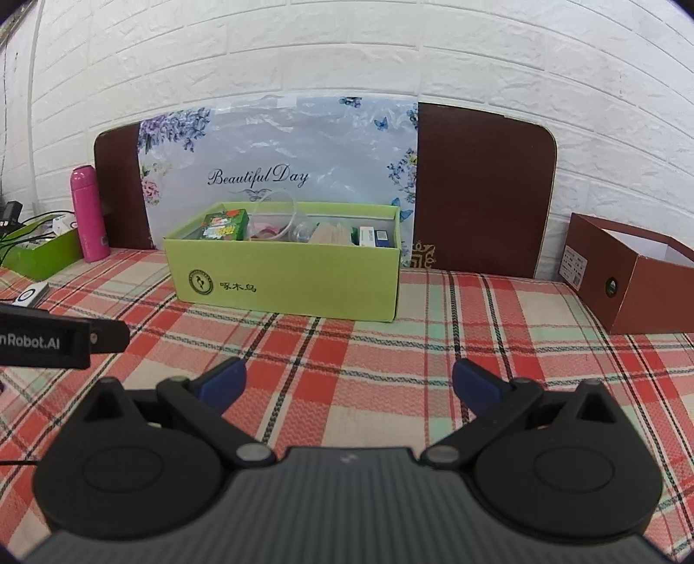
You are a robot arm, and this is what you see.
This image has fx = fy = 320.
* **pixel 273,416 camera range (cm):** 23.8
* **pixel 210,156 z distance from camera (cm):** 45.9
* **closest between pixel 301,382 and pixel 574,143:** pixel 301,382
